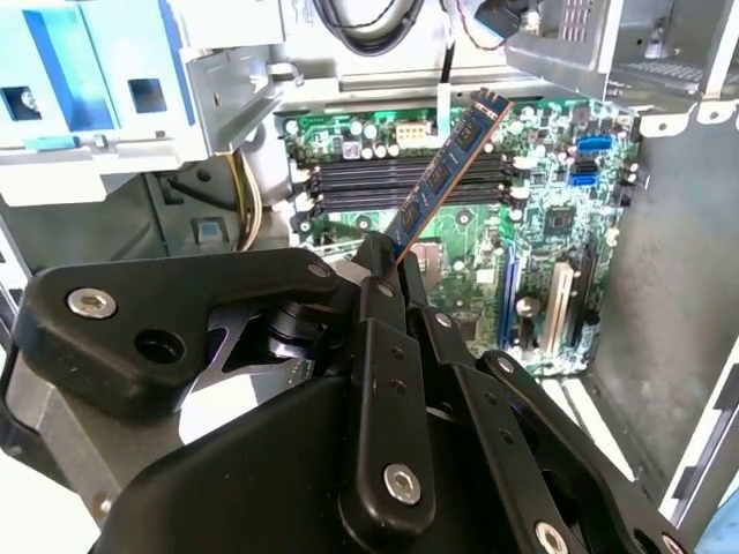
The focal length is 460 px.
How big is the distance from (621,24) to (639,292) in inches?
7.17

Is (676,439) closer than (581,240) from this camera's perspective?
Yes

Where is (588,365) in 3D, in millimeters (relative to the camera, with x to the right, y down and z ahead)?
(200, 81, 413)

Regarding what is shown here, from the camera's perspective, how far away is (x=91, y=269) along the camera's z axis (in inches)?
2.94

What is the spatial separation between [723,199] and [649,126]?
0.386 ft

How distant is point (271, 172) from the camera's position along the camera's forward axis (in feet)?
1.09

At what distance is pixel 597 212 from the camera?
1.112ft

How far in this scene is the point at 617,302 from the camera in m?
0.36

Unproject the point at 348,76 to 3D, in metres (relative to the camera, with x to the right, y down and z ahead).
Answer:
(-0.013, -0.133, 0.303)

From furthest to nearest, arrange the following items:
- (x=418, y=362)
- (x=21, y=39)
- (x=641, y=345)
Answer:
1. (x=641, y=345)
2. (x=21, y=39)
3. (x=418, y=362)

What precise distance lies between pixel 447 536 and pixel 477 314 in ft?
1.08

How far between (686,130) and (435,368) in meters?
0.26

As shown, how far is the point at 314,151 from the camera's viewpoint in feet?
1.03

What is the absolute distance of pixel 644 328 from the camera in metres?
0.33

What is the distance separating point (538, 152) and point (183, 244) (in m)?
0.28

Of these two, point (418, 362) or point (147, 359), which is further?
point (418, 362)

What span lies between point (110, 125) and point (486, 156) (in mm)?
231

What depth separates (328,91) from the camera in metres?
0.30

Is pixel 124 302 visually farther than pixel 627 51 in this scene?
No

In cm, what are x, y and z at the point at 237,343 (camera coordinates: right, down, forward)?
(-3.0, 1.5, 10.4)

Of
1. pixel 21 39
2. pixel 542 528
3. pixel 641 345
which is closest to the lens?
pixel 542 528

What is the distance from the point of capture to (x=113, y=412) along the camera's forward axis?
0.07m

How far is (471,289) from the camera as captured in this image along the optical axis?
1.221 feet
